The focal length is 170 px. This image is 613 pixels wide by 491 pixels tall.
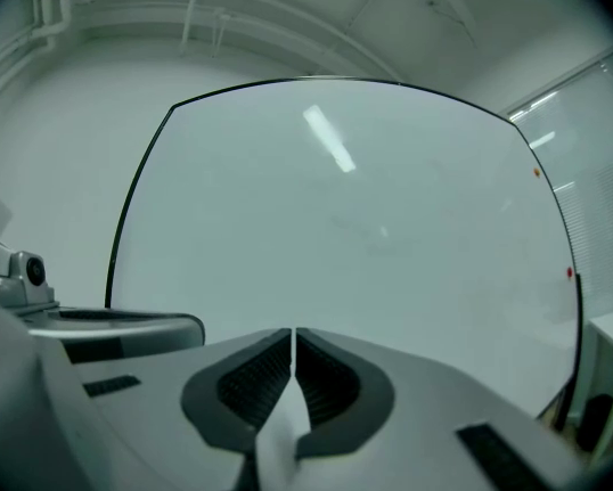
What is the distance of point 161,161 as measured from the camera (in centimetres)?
26.4

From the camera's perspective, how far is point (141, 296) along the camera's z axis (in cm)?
19.4

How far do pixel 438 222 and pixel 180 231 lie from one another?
0.382m

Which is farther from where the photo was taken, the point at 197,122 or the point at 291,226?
the point at 197,122

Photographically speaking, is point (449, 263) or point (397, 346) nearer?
point (397, 346)

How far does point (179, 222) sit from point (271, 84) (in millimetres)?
393

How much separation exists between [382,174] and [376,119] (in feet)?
0.474

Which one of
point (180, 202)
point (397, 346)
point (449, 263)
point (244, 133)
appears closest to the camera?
point (397, 346)

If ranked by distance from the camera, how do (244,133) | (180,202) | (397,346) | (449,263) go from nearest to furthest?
(397,346) → (449,263) → (180,202) → (244,133)

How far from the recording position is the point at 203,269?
20.6 centimetres

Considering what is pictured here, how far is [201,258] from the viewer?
0.210m

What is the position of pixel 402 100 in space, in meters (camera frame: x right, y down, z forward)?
(0.230, -0.333, 0.300)

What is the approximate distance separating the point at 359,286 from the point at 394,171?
185 millimetres

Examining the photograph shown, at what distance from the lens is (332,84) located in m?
0.316

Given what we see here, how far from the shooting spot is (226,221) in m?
0.224

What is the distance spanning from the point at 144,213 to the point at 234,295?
238 millimetres

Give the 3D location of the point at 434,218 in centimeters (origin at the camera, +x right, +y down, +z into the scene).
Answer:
(18.8, -3.9, 22.0)

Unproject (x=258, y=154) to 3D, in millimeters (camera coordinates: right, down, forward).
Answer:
(-79, -151, 255)

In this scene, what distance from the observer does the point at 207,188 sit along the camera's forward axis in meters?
0.240

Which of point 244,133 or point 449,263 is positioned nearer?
point 449,263

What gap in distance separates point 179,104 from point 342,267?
1.958 feet

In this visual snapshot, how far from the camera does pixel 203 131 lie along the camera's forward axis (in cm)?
28.0

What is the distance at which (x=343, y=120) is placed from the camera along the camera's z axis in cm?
27.5
